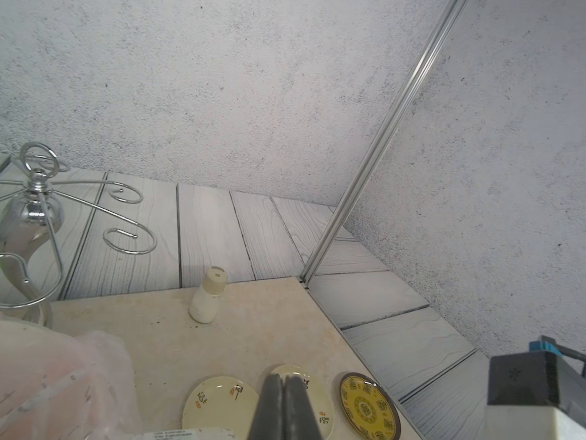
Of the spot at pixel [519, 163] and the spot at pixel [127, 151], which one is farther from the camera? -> the spot at pixel [519, 163]
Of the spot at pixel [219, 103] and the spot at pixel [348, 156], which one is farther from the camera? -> the spot at pixel [348, 156]
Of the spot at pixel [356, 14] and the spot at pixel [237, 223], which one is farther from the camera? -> the spot at pixel [237, 223]
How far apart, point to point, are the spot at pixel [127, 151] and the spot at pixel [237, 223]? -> 29.3 cm
